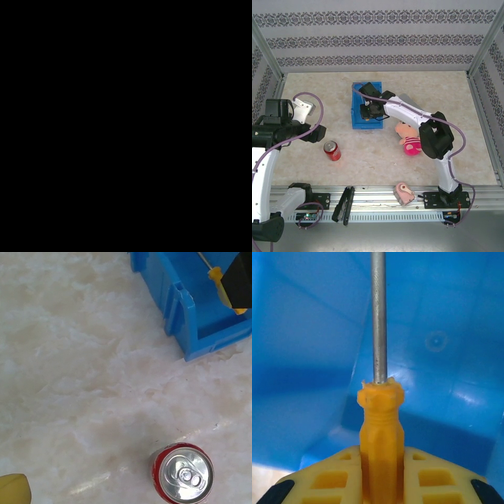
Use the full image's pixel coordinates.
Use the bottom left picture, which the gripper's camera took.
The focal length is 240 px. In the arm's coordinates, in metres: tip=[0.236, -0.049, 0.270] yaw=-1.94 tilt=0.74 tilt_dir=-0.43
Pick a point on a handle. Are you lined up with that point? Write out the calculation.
Handle: at (215, 274)
Spot straight below the gripper: (138, 475)
Error right in the image ≈ 0.087 m
Error up in the image ≈ 0.233 m
Image right, in the arm's axes = (cos(yaw), sin(yaw)) = (cos(-1.94), sin(-1.94)) = (-0.361, -0.933)
Image up, in the arm's axes = (-sin(yaw), cos(yaw)) = (0.933, -0.361)
Move = error right × image right + error up × image up = 0.087 × (-0.361, -0.933) + 0.233 × (0.933, -0.361) = (0.186, -0.165) m
Target = tip + move = (0.236, -0.049) + (0.186, -0.165) = (0.422, -0.214) m
Distance to move = √(0.186² + (-0.165)²) = 0.249 m
Lined up (within 0.02 m)? 0.249 ≥ 0.02, so no
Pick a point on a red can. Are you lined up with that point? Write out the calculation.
Red can: at (181, 473)
Spot straight below the gripper: (138, 475)
Error right in the image ≈ 0.040 m
Error up in the image ≈ 0.004 m
Image right, in the arm's axes = (cos(yaw), sin(yaw)) = (cos(-1.94), sin(-1.94)) = (-0.361, -0.933)
Image up, in the arm's axes = (-sin(yaw), cos(yaw)) = (0.933, -0.361)
Move = error right × image right + error up × image up = 0.040 × (-0.361, -0.933) + 0.004 × (0.933, -0.361) = (-0.011, -0.039) m
Target = tip + move = (0.236, -0.049) + (-0.011, -0.039) = (0.225, -0.088) m
Distance to move = √((-0.011)² + (-0.039)²) = 0.041 m
Lined up (within 0.02 m)? 0.041 ≥ 0.02, so no
